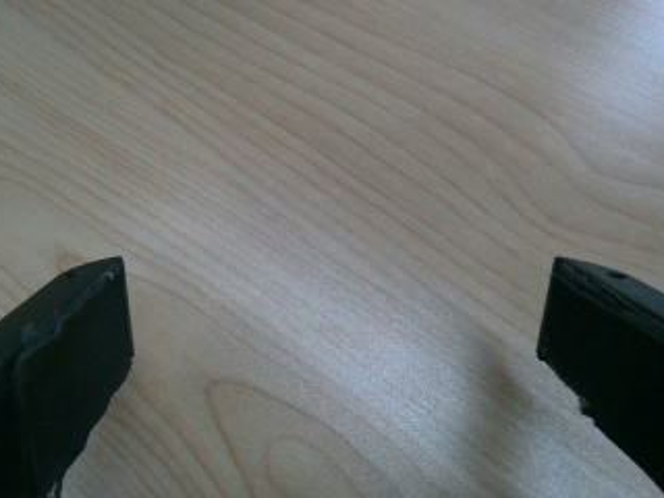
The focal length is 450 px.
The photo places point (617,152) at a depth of 148 millimetres.
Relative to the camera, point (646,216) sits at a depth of 137 millimetres.
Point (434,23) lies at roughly 175 millimetres from the camera.
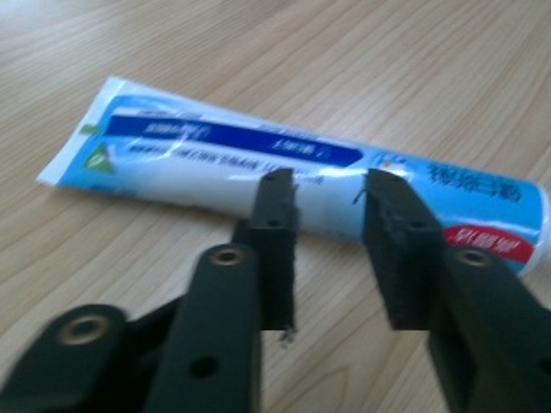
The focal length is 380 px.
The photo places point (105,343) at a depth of 59 millimetres.
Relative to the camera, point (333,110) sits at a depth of 184 millimetres.
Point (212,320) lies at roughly 61 millimetres from the camera.
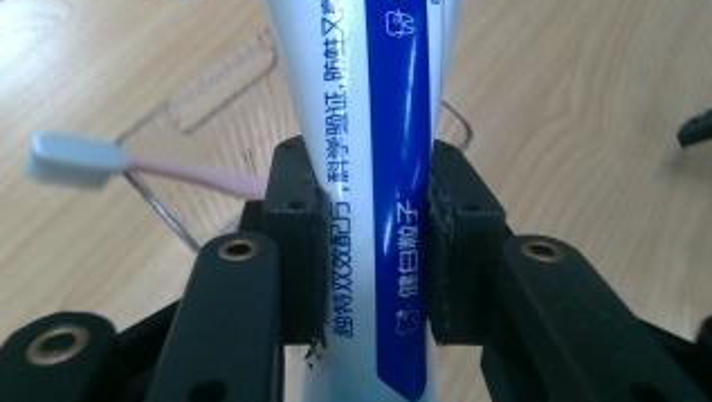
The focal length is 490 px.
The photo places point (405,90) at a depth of 88 millimetres.
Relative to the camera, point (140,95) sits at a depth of 312 millimetres.
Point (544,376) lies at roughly 64 millimetres from the camera.
